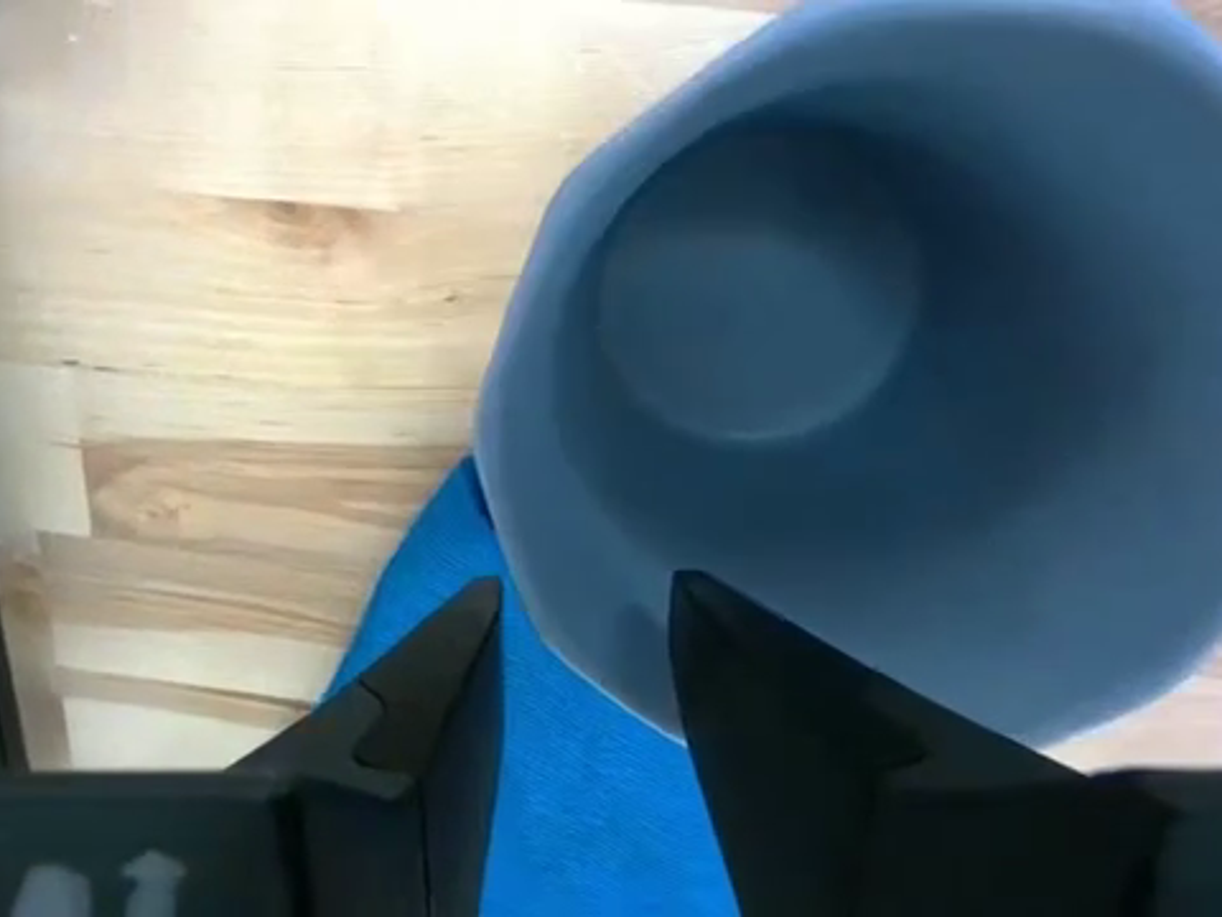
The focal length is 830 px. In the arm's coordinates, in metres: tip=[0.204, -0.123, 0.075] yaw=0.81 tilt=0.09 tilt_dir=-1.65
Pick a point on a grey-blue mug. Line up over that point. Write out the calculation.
Grey-blue mug: at (897, 383)
Going straight down, the gripper lands at: (581, 400)
Offset right in the picture ~ 0.061 m
Offset up in the picture ~ 0.011 m
Picture right, in the arm's axes = (cos(yaw), sin(yaw)) = (cos(0.81), sin(0.81)) = (0.689, 0.724)
Picture up, in the arm's axes = (-sin(yaw), cos(yaw)) = (-0.724, 0.689)
Move = offset right * picture right + offset up * picture up = 0.061 * (0.689, 0.724) + 0.011 * (-0.724, 0.689) = (0.034, 0.052) m
Goal = tip + move = (0.204, -0.123) + (0.034, 0.052) = (0.238, -0.071) m
Length of the move = sqrt(0.034**2 + 0.052**2) = 0.062 m
Lined up to begin with (within 0.02 m)? 0.062 >= 0.02, so no
